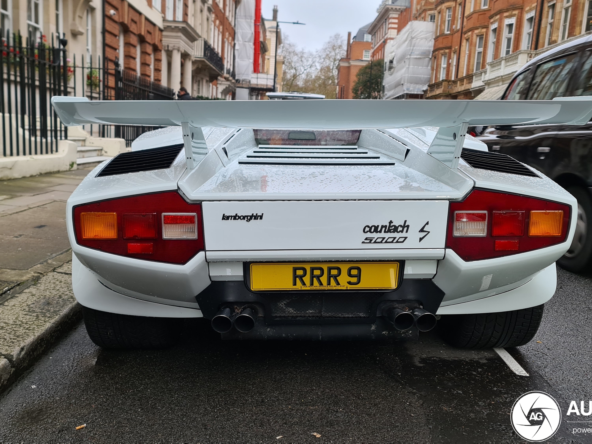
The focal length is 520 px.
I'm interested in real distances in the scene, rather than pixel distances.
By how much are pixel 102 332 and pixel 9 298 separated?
0.93 m

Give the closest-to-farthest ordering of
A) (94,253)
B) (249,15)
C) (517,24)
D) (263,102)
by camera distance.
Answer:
1. (263,102)
2. (94,253)
3. (517,24)
4. (249,15)

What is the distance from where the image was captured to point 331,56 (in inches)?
2921

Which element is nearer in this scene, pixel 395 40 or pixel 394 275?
pixel 394 275

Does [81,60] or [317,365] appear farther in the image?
[81,60]

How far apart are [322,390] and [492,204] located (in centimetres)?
106

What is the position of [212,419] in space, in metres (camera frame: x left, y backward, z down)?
(0.33, -2.05, 0.77)

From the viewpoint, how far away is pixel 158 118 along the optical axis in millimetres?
1931

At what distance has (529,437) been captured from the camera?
197cm

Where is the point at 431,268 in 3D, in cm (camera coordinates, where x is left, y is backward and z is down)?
(-53, -203, 18)

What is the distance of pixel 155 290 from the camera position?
2111 mm

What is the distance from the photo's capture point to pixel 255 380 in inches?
93.0

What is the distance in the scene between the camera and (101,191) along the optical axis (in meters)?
2.02

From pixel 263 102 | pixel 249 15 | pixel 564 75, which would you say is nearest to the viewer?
pixel 263 102

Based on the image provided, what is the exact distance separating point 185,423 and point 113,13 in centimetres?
1641

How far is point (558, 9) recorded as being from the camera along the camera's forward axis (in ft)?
82.4

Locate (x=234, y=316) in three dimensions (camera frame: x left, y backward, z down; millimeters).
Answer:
(240, -2046, 368)

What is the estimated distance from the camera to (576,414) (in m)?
2.12

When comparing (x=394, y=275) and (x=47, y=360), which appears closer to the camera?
(x=394, y=275)

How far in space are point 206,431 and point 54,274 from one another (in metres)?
2.05

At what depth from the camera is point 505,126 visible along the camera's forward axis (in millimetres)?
5191

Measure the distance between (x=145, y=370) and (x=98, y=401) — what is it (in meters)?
0.29

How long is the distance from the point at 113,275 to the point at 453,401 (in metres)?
1.49
